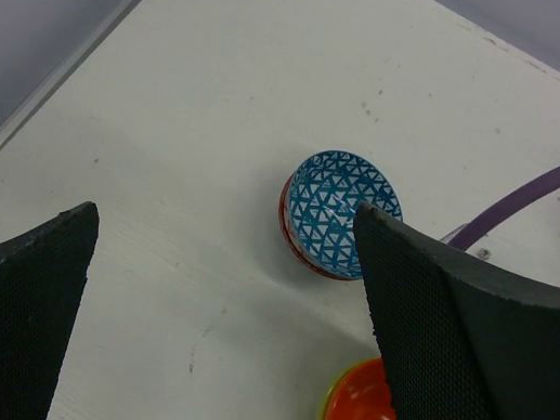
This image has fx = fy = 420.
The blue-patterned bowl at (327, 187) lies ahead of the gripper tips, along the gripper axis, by 18 centimetres.
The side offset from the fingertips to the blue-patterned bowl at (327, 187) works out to 9 centimetres right.
